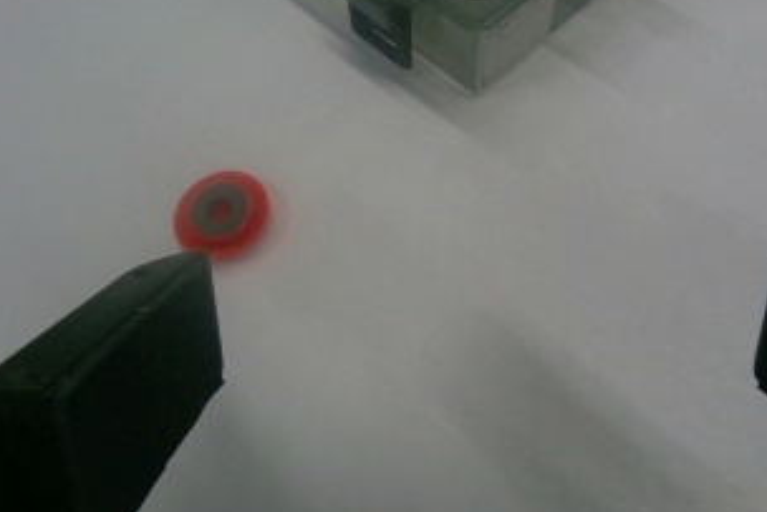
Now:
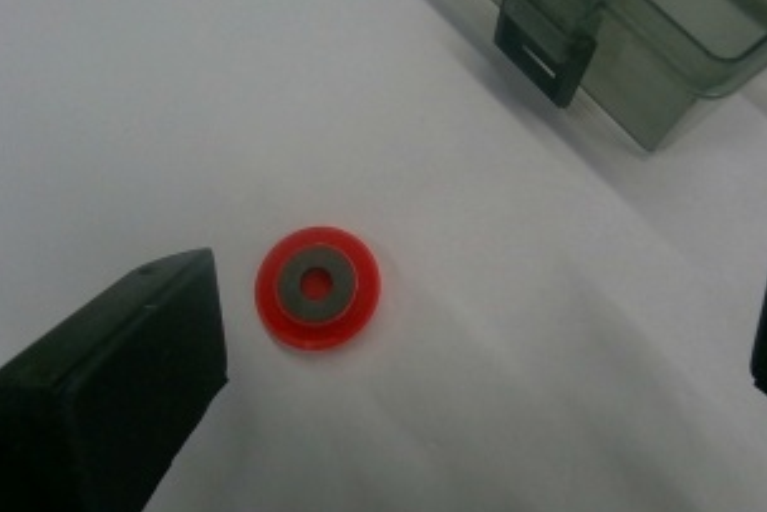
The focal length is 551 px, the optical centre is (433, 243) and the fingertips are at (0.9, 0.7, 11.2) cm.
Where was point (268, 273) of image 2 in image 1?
[184, 207]
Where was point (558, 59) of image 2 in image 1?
[387, 27]
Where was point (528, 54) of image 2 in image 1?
[377, 34]
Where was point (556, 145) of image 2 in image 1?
[408, 99]
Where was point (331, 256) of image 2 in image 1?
[231, 190]
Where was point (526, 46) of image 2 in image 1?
[374, 29]
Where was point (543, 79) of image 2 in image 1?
[390, 50]
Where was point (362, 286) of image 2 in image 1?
[254, 209]
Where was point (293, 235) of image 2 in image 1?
[204, 179]
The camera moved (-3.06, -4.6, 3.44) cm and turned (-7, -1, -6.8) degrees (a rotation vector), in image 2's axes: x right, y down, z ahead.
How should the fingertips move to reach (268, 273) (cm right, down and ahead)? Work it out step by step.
In image 1: (184, 207)
Lens distortion: small
Without the rotation = (184, 207) rotated by (7, 1, 6.8) degrees = (201, 110)
Disparity in y = 110 - 273 = -163 px
Pixels from centre = 110 - 243 = -133 px
Depth = (focal length * move down - pixels from centre * move ahead) / disparity = (551 * (-4.6) - (-133) * 3.44) / (-163) = (-2534.6 - (-457.52)) / (-163) = -2077.08 / (-163) = 12.7 cm
Right of the camera = (x - centre x) * depth / focal length = (268 - 433) * 12.7 / 551 = -3.8 cm
Down from the camera = (y - centre y) * depth / focal length = (273 - 243) * 12.7 / 551 = 0.7 cm
Offset = (right, down, depth) - fingertips = (-3.8, 0.7, 12.7) - (0.9, 0.7, 11.2) = (-4.7, 0.0, 1.5) cm
Between the fingers? maybe
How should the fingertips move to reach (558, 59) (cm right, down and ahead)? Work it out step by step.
In image 1: (387, 27)
Lens distortion: small
Without the rotation = (387, 27) rotated by (7, 1, 6.8) degrees = (426, -58)
Disparity in x = 426 - 558 = -132 px
Pixels from centre = 426 - 433 = -7 px
Depth = (focal length * move right - pixels from centre * move ahead) / disparity = (551 * (-3.06) - (-7) * 3.44) / (-132) = (-1686.06 - (-24.08)) / (-132) = -1661.98 / (-132) = 12.6 cm
Right of the camera = (x - centre x) * depth / focal length = (558 - 433) * 12.6 / 551 = 2.9 cm
Down from the camera = (y - centre y) * depth / focal length = (59 - 243) * 12.6 / 551 = -4.2 cm
Offset = (right, down, depth) - fingertips = (2.9, -4.2, 12.6) - (0.9, 0.7, 11.2) = (2.0, -4.9, 1.4) cm
Between the fingers? no
